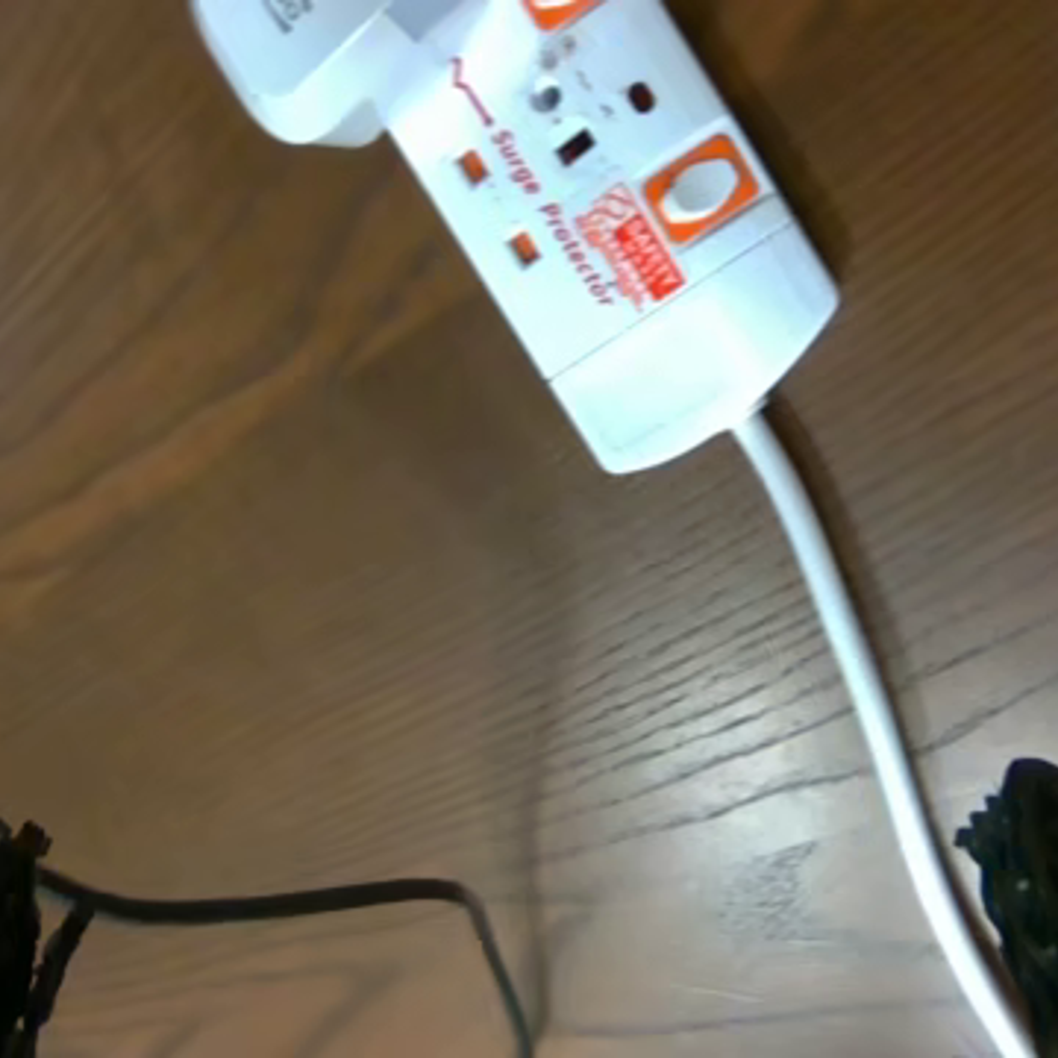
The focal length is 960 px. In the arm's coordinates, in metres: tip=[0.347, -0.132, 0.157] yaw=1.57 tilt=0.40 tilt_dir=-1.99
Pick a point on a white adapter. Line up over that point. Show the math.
White adapter: pixel (545, 101)
Where the gripper would land: (714, 500)
Gap right in the picture ≈ -0.040 m
Gap up in the picture ≈ 0.094 m
Picture right, in the arm's axes = (cos(yaw), sin(yaw)) = (cos(1.57), sin(1.57)) = (0.001, 1.000)
Picture up, in the arm's axes = (-sin(yaw), cos(yaw)) = (-1.000, 0.001)
Move = gap right * picture right + gap up * picture up = -0.040 * (0.001, 1.000) + 0.094 * (-1.000, 0.001) = (-0.094, -0.040) m
New position = tip + move = (0.347, -0.132) + (-0.094, -0.040) = (0.253, -0.172) m
Distance to move = sqrt((-0.094)^2 + (-0.040)^2) = 0.102 m
Lined up already (within 0.02 m)? 0.102 >= 0.02, so no
